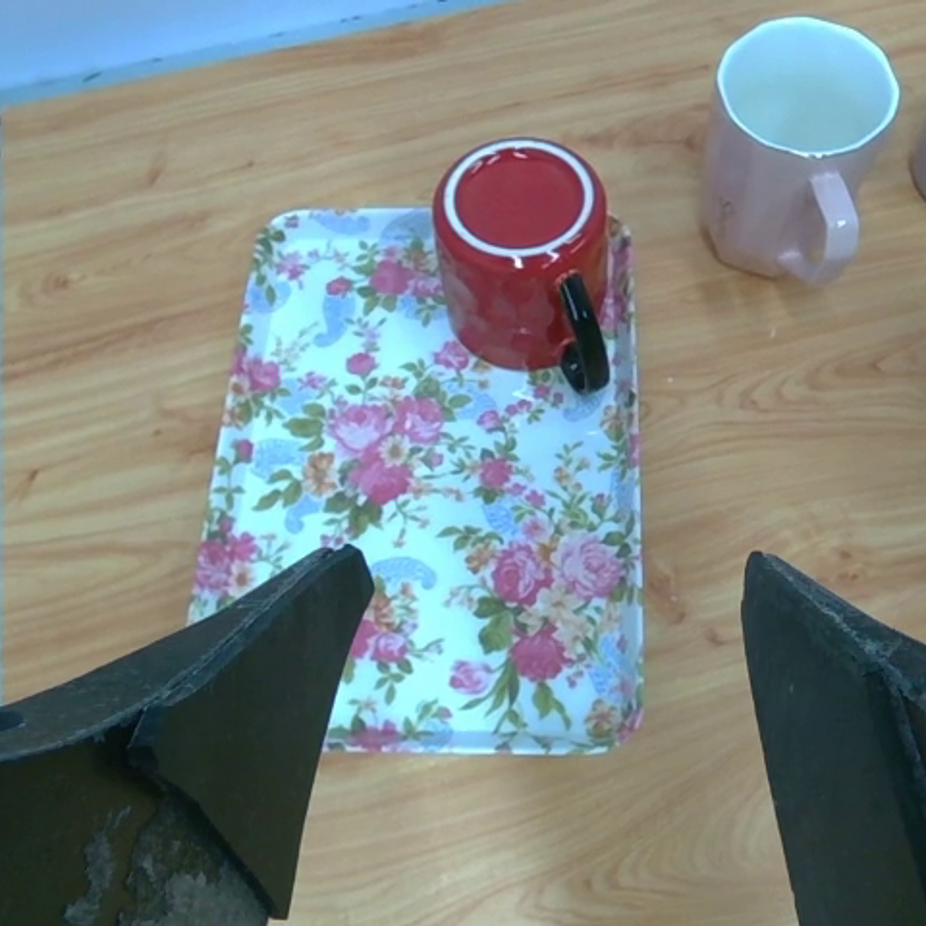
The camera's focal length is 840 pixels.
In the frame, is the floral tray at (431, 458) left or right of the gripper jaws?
left

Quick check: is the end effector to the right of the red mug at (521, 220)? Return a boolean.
true

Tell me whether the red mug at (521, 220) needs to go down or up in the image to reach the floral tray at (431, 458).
down

